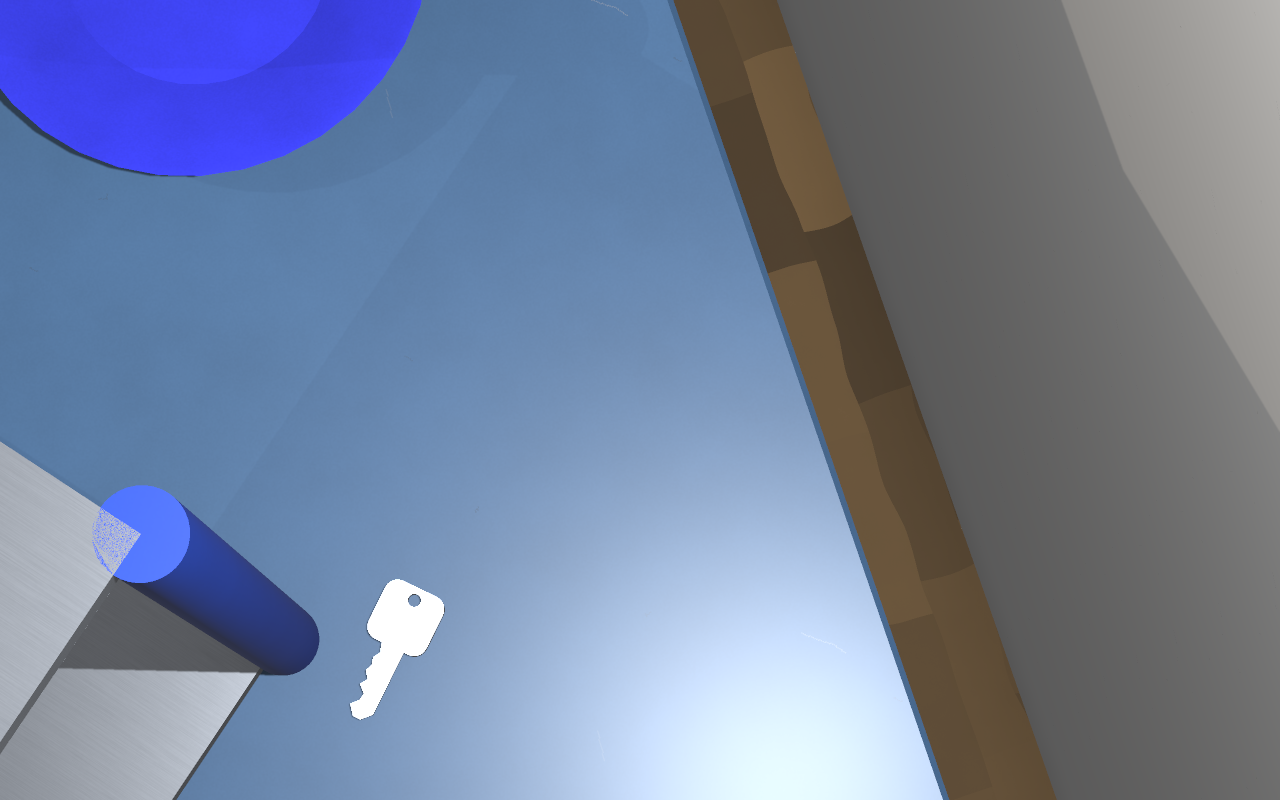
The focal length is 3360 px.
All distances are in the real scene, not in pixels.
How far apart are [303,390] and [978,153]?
18.84 inches

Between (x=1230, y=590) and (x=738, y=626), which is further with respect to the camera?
(x=1230, y=590)

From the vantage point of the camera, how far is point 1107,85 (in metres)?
1.129

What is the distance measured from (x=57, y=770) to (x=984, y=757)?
37.66 inches

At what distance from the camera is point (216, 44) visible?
1.049m

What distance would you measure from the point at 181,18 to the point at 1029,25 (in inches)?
13.28

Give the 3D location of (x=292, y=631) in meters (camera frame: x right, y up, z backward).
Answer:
(-0.099, -0.066, -0.956)

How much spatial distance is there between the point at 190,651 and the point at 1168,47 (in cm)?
34.9

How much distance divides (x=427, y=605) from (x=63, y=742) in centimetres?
11.7

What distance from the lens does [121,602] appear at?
1.018 metres

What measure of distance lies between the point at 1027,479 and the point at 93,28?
2.203 ft

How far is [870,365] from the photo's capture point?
1924 millimetres

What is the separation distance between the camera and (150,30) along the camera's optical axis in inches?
41.34

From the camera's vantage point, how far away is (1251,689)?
1.224 metres

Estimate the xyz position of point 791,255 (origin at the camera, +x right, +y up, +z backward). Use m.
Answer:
(0.087, 0.083, -1.934)

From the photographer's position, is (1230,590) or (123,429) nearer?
(123,429)

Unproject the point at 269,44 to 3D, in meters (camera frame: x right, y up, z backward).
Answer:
(-0.116, 0.111, -1.049)

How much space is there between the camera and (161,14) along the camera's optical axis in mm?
1051

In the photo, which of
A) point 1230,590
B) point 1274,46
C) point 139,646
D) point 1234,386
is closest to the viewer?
point 1274,46

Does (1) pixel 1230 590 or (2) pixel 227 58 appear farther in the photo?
(1) pixel 1230 590

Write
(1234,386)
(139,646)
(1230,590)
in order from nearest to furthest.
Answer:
(139,646)
(1234,386)
(1230,590)

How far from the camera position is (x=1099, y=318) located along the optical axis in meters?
1.281

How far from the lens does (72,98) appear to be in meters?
1.037
